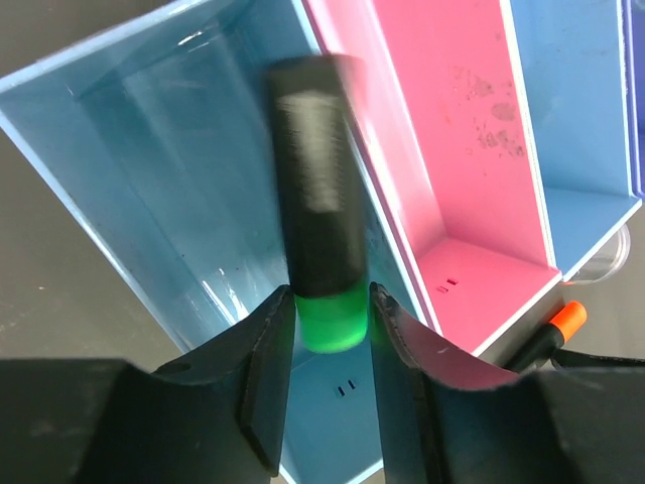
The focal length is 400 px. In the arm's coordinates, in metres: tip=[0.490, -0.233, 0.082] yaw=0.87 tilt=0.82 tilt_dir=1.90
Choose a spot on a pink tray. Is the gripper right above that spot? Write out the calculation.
Pink tray: pixel (450, 161)
Going straight down, the gripper lands at: (330, 293)
Offset right in the image ≈ 0.089 m
Offset up in the image ≈ 0.048 m
Image right, in the arm's axes = (cos(yaw), sin(yaw)) = (cos(0.87), sin(0.87)) = (0.645, 0.764)
Image up, in the arm's axes = (-sin(yaw), cos(yaw)) = (-0.764, 0.645)
Move = offset right * image right + offset up * image up = 0.089 * (0.645, 0.764) + 0.048 * (-0.764, 0.645) = (0.021, 0.099) m
New position = tip + move = (0.490, -0.233) + (0.021, 0.099) = (0.511, -0.134) m
Distance to move = sqrt(0.021^2 + 0.099^2) = 0.101 m
Lined up (within 0.02 m)? 0.101 >= 0.02, so no
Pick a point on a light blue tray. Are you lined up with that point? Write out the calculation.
Light blue tray: pixel (139, 123)
Going straight down, the gripper lands at: (330, 293)
Offset right in the image ≈ -0.058 m
Offset up in the image ≈ 0.064 m
Image right, in the arm's axes = (cos(yaw), sin(yaw)) = (cos(0.87), sin(0.87)) = (0.645, 0.764)
Image up, in the arm's axes = (-sin(yaw), cos(yaw)) = (-0.764, 0.645)
Move = offset right * image right + offset up * image up = -0.058 * (0.645, 0.764) + 0.064 * (-0.764, 0.645) = (-0.086, -0.003) m
New position = tip + move = (0.490, -0.233) + (-0.086, -0.003) = (0.404, -0.236) m
Distance to move = sqrt((-0.086)^2 + (-0.003)^2) = 0.086 m
Lined up (within 0.02 m)? 0.086 >= 0.02, so no
